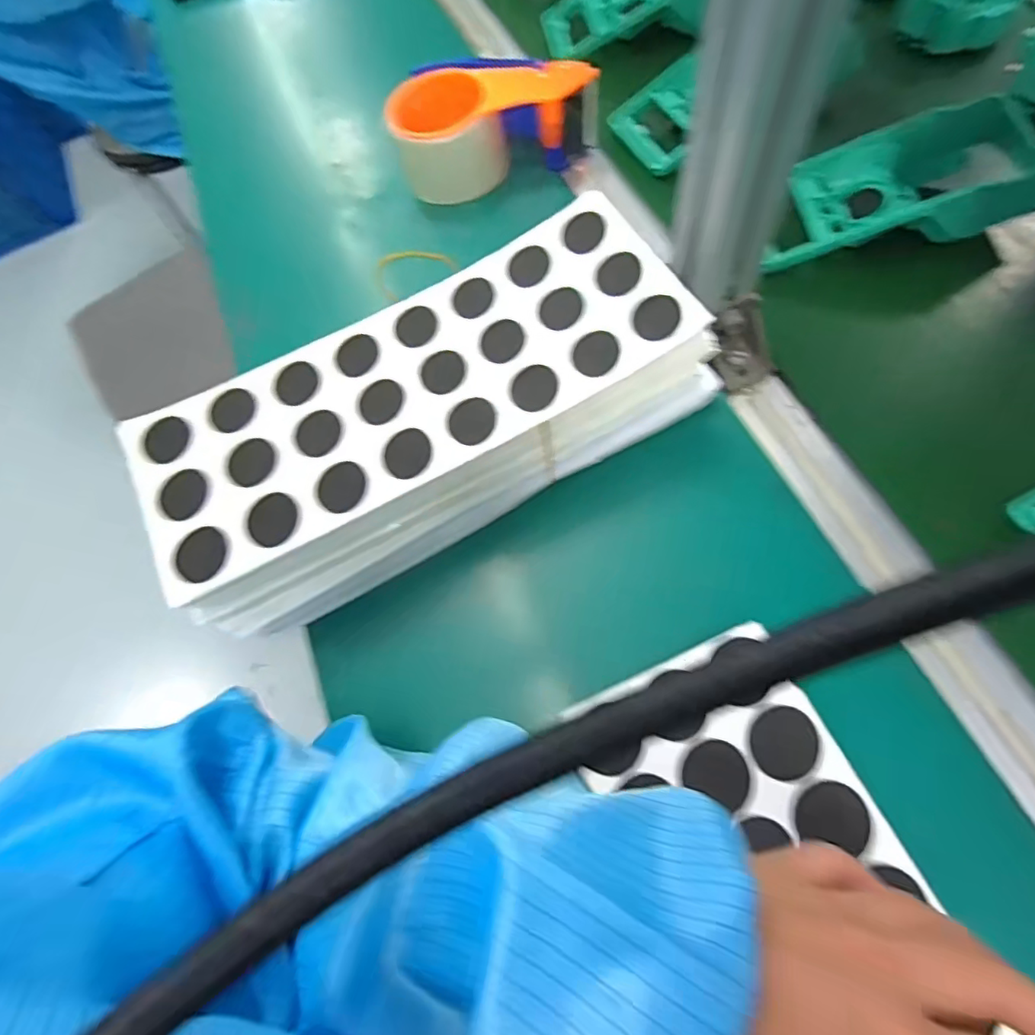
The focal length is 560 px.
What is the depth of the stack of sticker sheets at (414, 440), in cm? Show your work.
Edge pixels: (152, 558), (691, 292)
Real span ≈ 35.1 cm
Apparent span = √((691 - 152)² + (558 - 292)²) = 601 px
Distance = focal length × real span / apparent span = 560 × 35.1 / 601 = 32.7 cm
